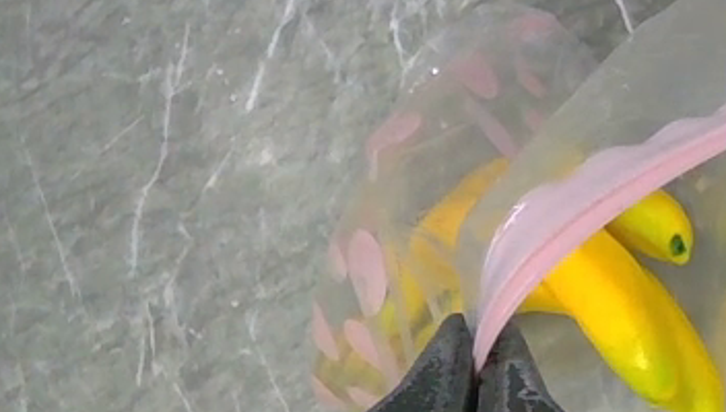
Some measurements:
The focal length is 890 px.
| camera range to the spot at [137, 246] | 19.0 in. |
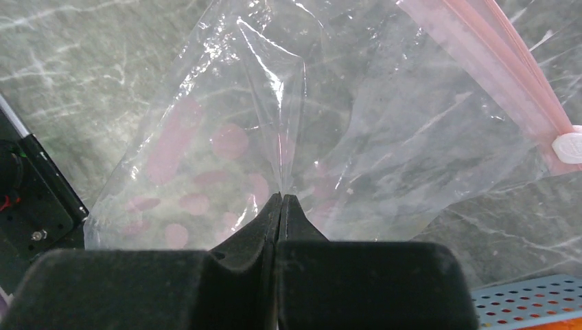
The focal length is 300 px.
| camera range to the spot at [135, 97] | 13.2 in. |
